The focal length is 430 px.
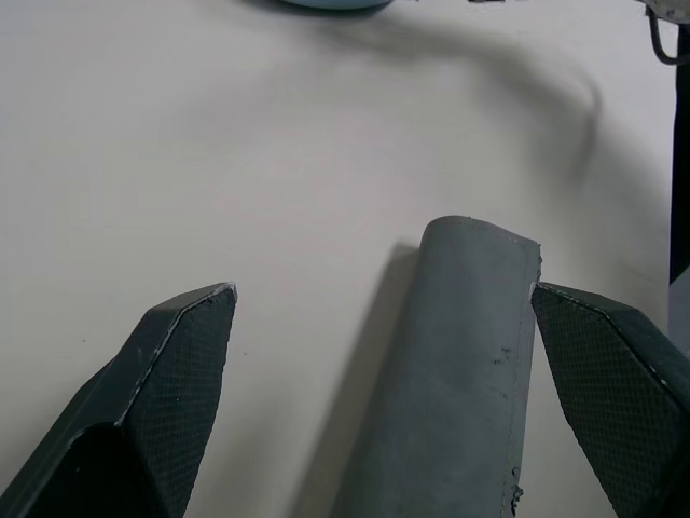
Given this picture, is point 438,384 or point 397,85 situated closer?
point 438,384

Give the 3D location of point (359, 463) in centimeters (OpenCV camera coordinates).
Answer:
(0.5, 7.0, 14.5)

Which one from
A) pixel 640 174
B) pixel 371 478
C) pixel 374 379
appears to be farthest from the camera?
pixel 640 174

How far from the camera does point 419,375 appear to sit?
163 millimetres

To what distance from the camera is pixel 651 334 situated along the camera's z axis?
6.9 cm

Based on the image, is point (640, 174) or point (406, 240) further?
point (640, 174)

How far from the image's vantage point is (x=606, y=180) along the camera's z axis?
0.296 meters

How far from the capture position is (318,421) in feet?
0.543

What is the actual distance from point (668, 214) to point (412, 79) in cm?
20.6

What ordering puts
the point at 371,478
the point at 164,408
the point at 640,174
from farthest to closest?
the point at 640,174, the point at 371,478, the point at 164,408

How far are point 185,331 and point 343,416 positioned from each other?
4.39 inches

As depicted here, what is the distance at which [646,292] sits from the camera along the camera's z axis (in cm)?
24.1

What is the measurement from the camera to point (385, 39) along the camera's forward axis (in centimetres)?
36.4

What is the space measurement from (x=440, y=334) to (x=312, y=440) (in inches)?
2.57

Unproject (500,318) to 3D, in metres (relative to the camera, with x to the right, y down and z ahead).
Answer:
(0.067, 0.025, 0.183)

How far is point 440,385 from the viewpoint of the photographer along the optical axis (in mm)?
162

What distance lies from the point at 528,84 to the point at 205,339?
36.4 cm

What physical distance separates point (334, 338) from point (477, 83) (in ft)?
0.848

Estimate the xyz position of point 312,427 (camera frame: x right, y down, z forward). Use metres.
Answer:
(-0.013, 0.064, 0.163)

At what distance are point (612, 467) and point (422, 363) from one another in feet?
0.315

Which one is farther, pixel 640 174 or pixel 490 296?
pixel 640 174

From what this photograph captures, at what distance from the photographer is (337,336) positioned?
19.2cm

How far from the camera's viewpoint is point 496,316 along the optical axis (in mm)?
184
